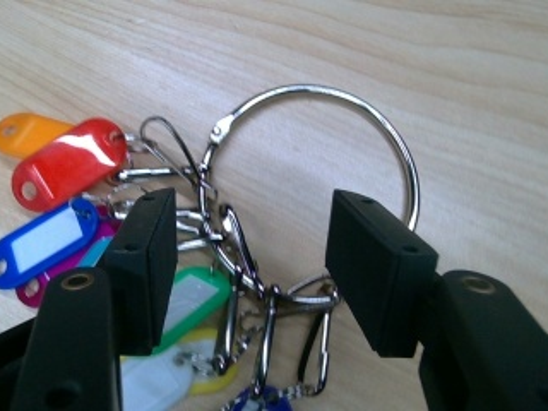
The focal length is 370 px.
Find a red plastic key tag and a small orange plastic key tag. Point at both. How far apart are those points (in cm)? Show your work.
Red plastic key tag: at (84, 154), depth ≈ 13.6 cm
Small orange plastic key tag: at (24, 132), depth ≈ 14.6 cm
Difference across the image ≈ 3.0 cm
Depth difference = 14.6 - 13.6 = 1.0 cm
Straight-line distance = √(difference across the image² + depth difference²) = √(3.0² + 1.0²) = 3.2 cm
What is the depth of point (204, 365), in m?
0.128
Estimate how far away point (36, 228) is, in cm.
13.9
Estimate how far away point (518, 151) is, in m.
0.151
